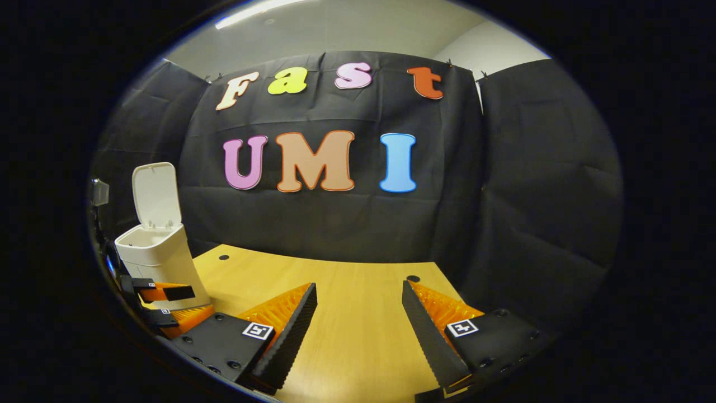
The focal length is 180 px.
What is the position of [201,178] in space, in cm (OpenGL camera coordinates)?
(-80.7, 24.9, -72.7)

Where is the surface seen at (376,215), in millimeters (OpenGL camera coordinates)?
(110, 20, -800)

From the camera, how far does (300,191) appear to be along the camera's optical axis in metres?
0.80

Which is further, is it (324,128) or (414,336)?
(324,128)

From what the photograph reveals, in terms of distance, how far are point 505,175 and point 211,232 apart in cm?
156.9

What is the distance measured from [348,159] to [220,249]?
816mm

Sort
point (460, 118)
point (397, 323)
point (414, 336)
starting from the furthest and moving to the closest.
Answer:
1. point (460, 118)
2. point (397, 323)
3. point (414, 336)

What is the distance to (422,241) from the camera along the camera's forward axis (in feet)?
2.68

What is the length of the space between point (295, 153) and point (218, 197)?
50.1cm

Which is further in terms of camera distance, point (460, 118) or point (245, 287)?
point (460, 118)

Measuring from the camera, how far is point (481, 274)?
2.430 feet

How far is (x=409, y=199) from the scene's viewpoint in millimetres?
781

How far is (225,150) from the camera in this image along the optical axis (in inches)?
28.91

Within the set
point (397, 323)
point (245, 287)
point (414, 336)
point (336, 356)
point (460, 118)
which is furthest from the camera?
point (460, 118)

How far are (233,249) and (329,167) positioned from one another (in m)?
0.67

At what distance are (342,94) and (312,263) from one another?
91.1 centimetres

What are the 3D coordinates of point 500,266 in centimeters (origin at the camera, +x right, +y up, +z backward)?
(70.3, -25.0, -62.5)

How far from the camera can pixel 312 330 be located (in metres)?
0.36

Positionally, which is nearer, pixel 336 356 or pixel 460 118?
pixel 336 356

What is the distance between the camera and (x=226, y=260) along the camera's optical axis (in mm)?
663

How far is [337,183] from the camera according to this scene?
78.5cm

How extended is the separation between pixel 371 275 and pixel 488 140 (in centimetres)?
93.3

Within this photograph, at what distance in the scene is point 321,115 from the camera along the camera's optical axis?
73.8 centimetres
